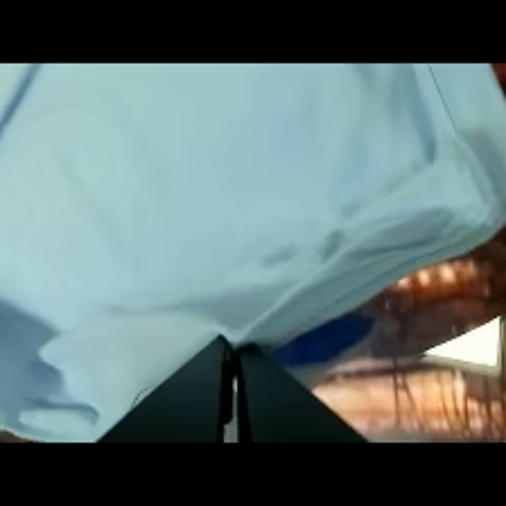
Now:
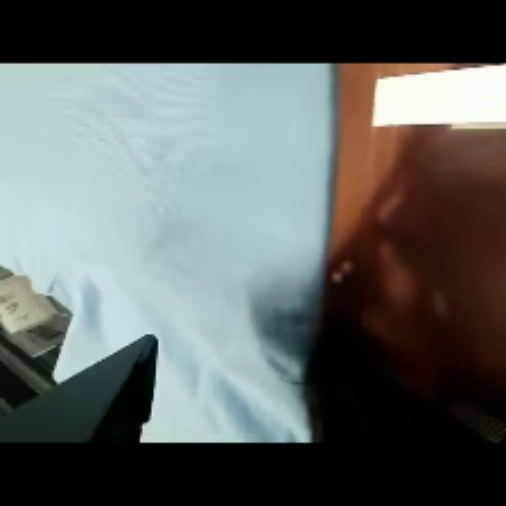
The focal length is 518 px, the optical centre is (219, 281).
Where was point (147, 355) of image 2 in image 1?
on the gripper
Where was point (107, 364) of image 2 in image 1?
on the gripper
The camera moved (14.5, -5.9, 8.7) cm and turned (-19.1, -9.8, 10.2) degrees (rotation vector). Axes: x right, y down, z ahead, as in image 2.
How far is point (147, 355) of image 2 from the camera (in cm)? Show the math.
Same point in image 1: it moves with the camera, so can't triangulate
Depth: about 17.9 cm
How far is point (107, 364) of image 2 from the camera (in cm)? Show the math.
Same point in image 1: it moves with the camera, so can't triangulate
Depth: about 16.2 cm
